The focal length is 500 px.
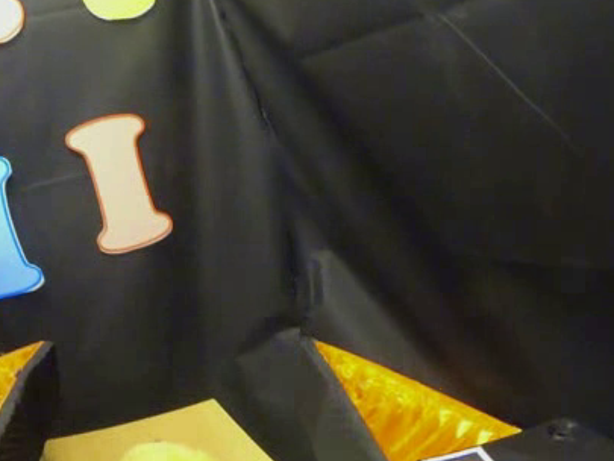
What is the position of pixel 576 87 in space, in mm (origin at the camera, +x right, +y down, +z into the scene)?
(225, -112, 327)

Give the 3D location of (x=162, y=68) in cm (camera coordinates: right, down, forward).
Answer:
(-21.2, -27.5, 65.8)

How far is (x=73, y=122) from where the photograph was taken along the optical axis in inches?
22.80

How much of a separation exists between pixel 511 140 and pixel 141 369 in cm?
60.6

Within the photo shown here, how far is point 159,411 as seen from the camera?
707mm

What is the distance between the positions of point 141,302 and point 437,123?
488 mm

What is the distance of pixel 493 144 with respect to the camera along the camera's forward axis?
0.42 metres

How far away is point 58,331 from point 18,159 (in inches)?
10.94

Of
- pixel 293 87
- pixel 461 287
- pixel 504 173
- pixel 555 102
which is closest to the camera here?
pixel 555 102

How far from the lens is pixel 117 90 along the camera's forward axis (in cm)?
61.5

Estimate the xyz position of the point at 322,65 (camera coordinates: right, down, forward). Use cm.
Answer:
(2.5, -22.3, 55.3)

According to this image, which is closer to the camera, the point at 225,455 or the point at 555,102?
the point at 555,102

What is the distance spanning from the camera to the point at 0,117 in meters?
0.51

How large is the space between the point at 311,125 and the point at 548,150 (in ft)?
1.11

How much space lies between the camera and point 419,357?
2.133 feet

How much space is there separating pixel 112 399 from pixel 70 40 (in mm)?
618

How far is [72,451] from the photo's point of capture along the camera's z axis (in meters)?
0.56

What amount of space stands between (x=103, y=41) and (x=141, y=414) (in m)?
0.66

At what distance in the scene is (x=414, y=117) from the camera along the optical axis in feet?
1.58

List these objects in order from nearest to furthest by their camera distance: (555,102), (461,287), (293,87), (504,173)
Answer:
(555,102)
(504,173)
(461,287)
(293,87)

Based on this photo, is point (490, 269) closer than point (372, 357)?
Yes

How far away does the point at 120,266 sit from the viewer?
2.106ft
